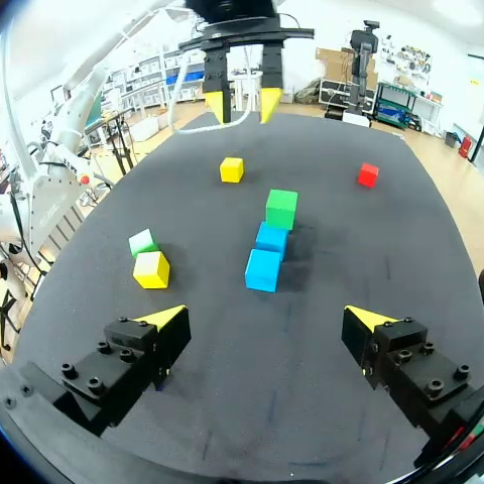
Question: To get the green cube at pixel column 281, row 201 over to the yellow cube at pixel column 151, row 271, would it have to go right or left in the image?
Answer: Left

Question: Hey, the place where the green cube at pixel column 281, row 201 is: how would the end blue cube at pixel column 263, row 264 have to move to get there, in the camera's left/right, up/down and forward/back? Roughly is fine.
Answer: Right 2 cm, then up 6 cm, then forward 2 cm

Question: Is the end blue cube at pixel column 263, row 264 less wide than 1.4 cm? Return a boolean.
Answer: False

